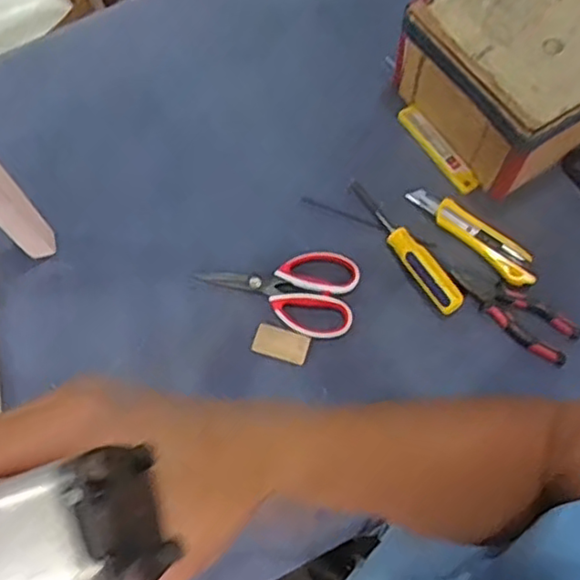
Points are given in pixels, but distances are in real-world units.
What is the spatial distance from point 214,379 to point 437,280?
0.280 m

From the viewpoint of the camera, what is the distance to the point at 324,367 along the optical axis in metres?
0.731

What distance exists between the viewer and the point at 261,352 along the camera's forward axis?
0.743 metres

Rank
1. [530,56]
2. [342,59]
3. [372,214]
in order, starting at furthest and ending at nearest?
1. [342,59]
2. [372,214]
3. [530,56]

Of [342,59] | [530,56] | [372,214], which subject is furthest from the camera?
[342,59]

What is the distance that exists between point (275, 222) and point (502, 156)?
10.81 inches

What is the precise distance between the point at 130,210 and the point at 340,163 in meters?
0.268

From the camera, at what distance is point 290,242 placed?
807 mm

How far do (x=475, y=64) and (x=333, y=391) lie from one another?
385mm

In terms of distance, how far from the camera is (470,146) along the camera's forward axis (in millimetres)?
814

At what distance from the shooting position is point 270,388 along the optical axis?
2.410 ft

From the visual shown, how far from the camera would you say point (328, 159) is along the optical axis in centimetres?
83.2

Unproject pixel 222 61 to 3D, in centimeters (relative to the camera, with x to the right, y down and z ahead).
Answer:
(-9.0, -29.7, 88.9)

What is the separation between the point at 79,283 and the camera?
78.7cm

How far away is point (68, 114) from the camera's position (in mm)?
887

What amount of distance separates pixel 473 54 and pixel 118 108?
0.448 m

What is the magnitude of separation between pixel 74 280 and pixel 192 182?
0.190m

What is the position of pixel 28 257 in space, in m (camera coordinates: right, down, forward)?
(-0.316, -0.038, 0.786)

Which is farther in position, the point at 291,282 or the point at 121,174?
the point at 121,174

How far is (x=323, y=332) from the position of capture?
0.748 m

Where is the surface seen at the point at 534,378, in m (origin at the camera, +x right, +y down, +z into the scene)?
(0.263, 0.097, 0.706)

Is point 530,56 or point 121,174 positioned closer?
point 530,56

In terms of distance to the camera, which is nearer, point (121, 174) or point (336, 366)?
point (336, 366)
